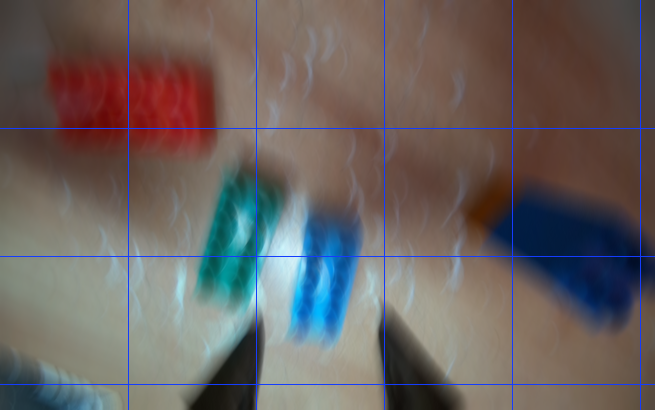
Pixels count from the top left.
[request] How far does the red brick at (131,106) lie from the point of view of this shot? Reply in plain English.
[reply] Approximately 10.5 cm.
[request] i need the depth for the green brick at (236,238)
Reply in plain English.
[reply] About 12.3 cm.
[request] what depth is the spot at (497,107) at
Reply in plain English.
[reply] Around 12.4 cm.
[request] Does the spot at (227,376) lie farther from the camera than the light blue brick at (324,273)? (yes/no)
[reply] no
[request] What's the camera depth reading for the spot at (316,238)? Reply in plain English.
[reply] The spot at (316,238) sits about 11.8 cm away.
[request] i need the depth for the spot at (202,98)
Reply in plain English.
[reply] 11.1 cm from the camera.
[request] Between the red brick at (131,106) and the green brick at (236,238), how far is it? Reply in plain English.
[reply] Best guess: 7.4 cm.
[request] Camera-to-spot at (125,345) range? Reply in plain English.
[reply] 16.4 cm or so.
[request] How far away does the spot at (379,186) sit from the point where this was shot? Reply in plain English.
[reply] The camera is 13.5 cm from the spot at (379,186).
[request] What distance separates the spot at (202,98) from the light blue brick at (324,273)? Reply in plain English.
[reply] About 10.5 cm apart.
